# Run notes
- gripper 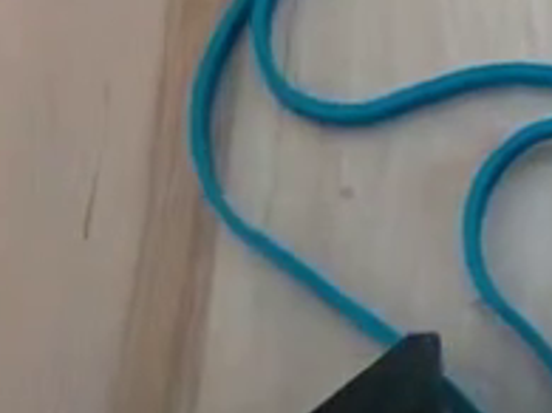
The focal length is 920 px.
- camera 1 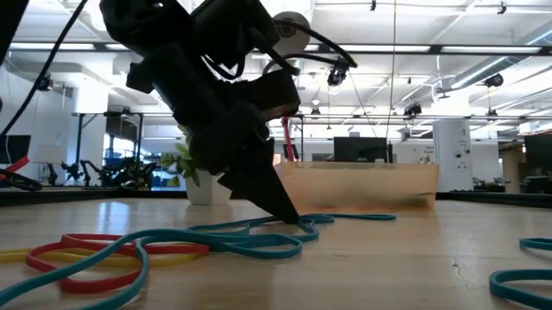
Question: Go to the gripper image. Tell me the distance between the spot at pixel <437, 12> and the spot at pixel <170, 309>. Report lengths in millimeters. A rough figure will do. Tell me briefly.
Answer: roughly 55 millimeters

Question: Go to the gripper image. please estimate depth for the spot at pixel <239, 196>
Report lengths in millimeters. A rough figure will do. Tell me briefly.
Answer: 129 millimeters or so.

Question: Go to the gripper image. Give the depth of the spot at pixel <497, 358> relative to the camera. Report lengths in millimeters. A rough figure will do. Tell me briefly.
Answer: Roughly 111 millimeters.

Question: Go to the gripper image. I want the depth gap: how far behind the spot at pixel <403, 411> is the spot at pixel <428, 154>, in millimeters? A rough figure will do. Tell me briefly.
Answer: Close to 40 millimeters.

